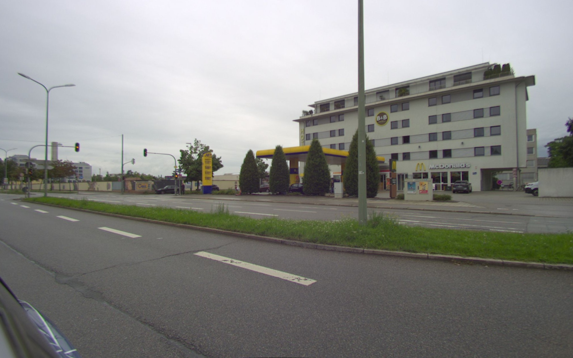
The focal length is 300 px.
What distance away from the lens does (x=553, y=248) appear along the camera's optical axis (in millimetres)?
5192

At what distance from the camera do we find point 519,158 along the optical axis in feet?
132

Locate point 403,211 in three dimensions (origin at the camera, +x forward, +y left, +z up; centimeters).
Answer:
(1869, -764, -204)

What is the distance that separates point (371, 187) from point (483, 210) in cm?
934

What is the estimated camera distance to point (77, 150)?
34.1m

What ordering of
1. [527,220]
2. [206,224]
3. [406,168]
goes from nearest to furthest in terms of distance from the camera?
[206,224] < [527,220] < [406,168]

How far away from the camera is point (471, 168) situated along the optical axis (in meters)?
43.4

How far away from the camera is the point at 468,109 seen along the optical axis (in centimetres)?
4379

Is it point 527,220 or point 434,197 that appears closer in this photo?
point 527,220

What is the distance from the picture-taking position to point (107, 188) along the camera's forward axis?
65.4 meters

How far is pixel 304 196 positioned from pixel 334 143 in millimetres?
30576

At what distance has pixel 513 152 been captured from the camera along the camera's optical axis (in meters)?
40.3

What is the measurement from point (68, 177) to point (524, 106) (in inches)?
3202

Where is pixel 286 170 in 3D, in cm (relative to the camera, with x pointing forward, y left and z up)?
(3338, -48, 86)

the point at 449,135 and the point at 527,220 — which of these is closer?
the point at 527,220

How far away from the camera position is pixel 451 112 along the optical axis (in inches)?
1785

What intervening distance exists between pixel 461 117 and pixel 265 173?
34037 millimetres

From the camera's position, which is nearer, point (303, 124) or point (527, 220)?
point (527, 220)

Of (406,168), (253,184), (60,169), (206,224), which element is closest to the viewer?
(206,224)

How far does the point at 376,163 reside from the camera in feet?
87.9

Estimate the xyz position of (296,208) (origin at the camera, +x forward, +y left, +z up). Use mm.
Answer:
(21075, -999, -2126)

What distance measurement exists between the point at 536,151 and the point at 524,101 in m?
51.0

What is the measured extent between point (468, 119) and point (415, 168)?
10097mm
